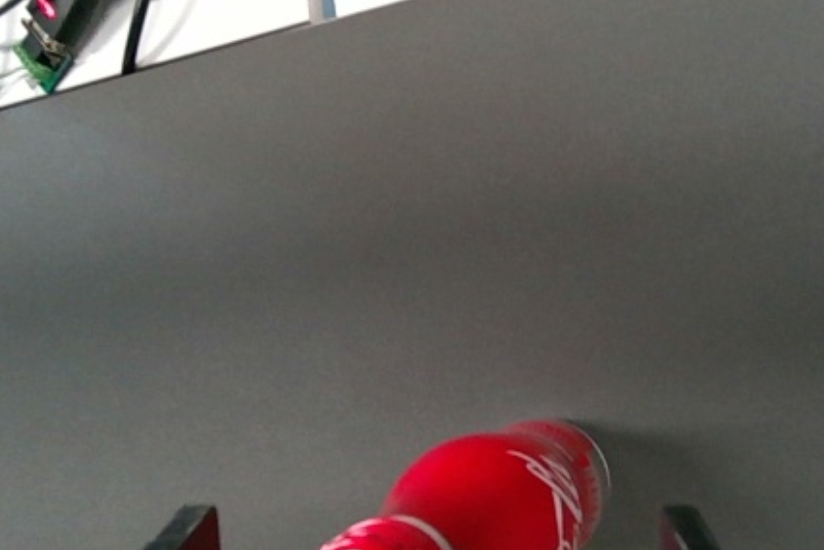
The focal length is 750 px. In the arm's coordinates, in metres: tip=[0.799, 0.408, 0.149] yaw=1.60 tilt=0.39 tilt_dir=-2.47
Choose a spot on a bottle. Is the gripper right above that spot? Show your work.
Bottle: at (469, 549)
Spot straight below the gripper: (431, 518)
Gap right in the picture ~ 0.008 m
Gap up in the picture ~ -0.006 m
Picture right, in the arm's axes = (cos(yaw), sin(yaw)) = (cos(1.60), sin(1.60)) = (-0.029, 1.000)
Picture up, in the arm's axes = (-sin(yaw), cos(yaw)) = (-1.000, -0.029)
Move = gap right * picture right + gap up * picture up = 0.008 * (-0.029, 1.000) + (-0.006) * (-1.000, -0.029) = (0.006, 0.008) m
Target = tip + move = (0.799, 0.408) + (0.006, 0.008) = (0.805, 0.416) m
Length of the move = sqrt(0.006**2 + 0.008**2) = 0.010 m
Lined up (within 0.02 m)? 0.010 < 0.02, so yes
